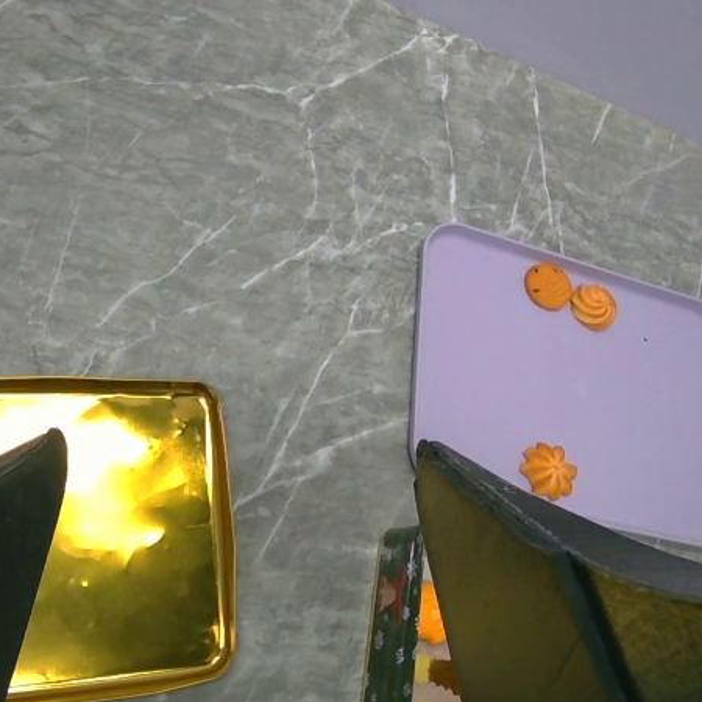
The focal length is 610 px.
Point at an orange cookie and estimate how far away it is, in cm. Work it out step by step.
Location: (548, 284)
Endpoints: (530, 268), (565, 303)
Apparent size = sqrt((565 - 530)^2 + (303 - 268)^2) = 49 px
Real size: about 4.1 cm
Distance = focal length * real size / apparent size = 610 * 4.1 / 49 = 51.0 cm
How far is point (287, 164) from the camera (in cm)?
47.6
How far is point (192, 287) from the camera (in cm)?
42.1
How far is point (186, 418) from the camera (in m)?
0.386
